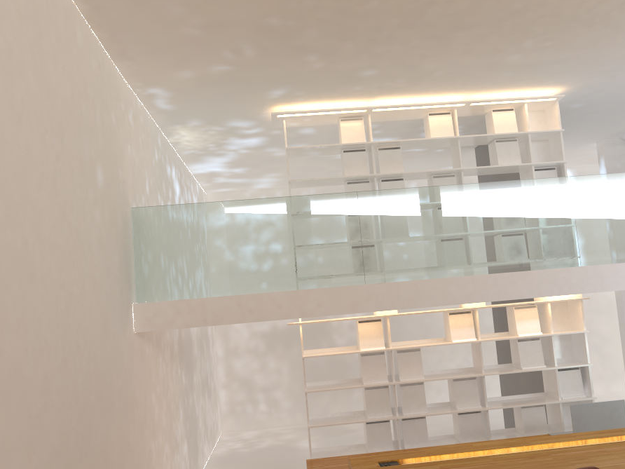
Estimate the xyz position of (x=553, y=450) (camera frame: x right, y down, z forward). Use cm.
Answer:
(107, 96, 273)

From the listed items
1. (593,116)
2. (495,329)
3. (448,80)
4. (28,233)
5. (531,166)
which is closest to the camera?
(28,233)

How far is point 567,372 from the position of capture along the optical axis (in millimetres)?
6186

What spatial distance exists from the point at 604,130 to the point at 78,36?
6830 millimetres

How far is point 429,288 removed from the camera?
16.2 feet

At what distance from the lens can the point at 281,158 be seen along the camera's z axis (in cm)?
832

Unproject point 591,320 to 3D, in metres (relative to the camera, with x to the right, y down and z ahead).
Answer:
(4.73, 1.46, 10.36)

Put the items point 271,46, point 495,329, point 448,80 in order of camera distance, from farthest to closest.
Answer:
point 495,329 → point 448,80 → point 271,46

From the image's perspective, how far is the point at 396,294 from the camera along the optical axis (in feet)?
16.1

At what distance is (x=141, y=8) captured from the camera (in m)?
4.11

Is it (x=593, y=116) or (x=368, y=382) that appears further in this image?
(x=593, y=116)

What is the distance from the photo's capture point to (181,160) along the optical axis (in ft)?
26.0

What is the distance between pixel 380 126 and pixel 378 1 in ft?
9.56

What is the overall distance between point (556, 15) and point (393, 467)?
11.9 ft

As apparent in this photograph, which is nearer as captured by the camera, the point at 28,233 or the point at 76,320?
the point at 28,233

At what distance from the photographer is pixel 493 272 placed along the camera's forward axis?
5.08 m

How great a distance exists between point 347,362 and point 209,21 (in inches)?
271

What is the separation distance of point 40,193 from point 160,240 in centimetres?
186

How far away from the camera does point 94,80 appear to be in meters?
4.27

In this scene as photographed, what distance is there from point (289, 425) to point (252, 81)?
6308 mm

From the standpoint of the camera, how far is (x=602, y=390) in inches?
403

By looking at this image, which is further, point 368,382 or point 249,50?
point 368,382

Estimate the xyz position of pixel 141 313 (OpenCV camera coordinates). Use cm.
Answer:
(-131, 60, 481)
